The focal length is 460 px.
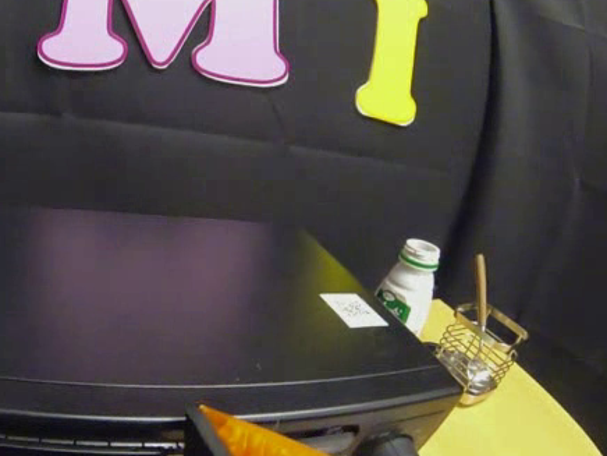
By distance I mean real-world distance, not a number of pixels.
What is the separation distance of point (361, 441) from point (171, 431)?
98 millimetres

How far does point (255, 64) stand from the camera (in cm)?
63.2

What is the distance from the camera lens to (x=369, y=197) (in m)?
0.842

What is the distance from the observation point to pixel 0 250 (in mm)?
213

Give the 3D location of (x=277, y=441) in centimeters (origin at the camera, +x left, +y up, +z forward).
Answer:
(0.1, -7.0, 12.2)

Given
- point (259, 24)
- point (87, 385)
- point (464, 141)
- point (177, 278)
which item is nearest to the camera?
point (87, 385)

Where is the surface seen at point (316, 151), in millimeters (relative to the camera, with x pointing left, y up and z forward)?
(-27, 138, 739)

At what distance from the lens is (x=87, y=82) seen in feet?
1.655

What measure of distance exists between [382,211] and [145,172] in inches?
18.42

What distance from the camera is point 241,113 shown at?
64.3 cm

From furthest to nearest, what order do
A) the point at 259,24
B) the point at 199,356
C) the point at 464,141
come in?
the point at 464,141 → the point at 259,24 → the point at 199,356

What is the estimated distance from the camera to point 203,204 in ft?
2.147

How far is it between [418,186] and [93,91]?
64.8 centimetres

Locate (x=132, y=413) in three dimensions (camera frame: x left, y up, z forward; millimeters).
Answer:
(52, -73, 136)

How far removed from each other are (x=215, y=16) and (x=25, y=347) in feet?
1.911

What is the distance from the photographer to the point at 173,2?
0.536m

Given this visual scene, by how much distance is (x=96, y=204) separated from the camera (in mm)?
562

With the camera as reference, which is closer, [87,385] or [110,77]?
[87,385]

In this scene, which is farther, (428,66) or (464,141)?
(464,141)

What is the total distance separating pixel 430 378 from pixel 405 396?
0.084ft

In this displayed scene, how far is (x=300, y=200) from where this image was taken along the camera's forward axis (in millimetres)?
751

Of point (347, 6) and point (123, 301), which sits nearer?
point (123, 301)

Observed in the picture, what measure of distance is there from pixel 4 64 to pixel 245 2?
35.8 cm
